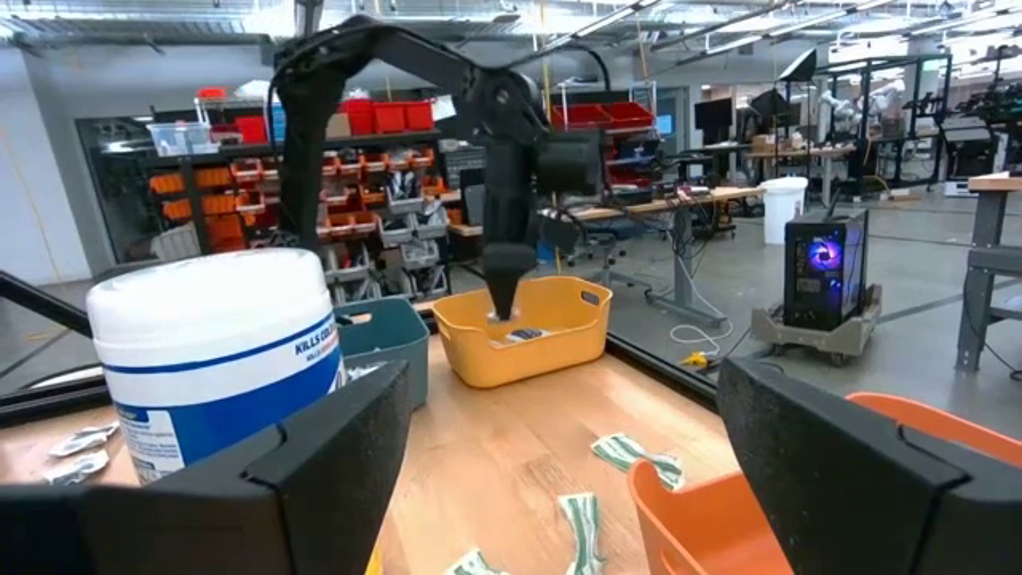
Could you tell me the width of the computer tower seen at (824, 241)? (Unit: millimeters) Looks like 376mm.
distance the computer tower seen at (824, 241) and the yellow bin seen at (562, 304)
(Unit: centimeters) Best guess: 203cm.
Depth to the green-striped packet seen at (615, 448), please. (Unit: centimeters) Maybe 44cm.
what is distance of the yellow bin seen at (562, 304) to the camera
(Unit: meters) The camera is 0.70m from the yellow bin seen at (562, 304).
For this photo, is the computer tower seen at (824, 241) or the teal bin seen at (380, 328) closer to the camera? It looks like the teal bin is nearer.
